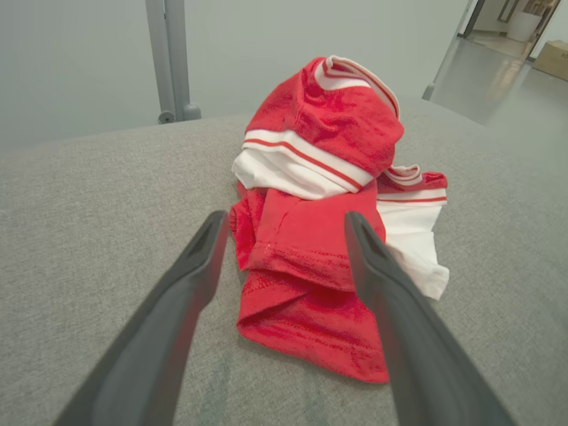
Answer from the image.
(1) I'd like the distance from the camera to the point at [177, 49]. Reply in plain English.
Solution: From where the picture was taken, the point at [177, 49] is about 59cm away.
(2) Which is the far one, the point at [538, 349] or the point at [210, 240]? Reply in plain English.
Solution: Of the point at [538, 349] and the point at [210, 240], the one with the larger depth is the point at [538, 349].
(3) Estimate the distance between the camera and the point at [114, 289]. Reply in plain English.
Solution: Along the camera's viewing axis, the point at [114, 289] is 18cm out.
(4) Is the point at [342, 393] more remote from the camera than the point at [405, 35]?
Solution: no
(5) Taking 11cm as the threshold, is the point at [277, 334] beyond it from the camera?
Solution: yes
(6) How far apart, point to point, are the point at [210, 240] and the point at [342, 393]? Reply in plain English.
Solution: Straight-line distance, the point at [210, 240] to the point at [342, 393]: 13cm.
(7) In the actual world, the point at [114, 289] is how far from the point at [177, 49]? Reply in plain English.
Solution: The distance separating the point at [114, 289] and the point at [177, 49] is roughly 58cm.
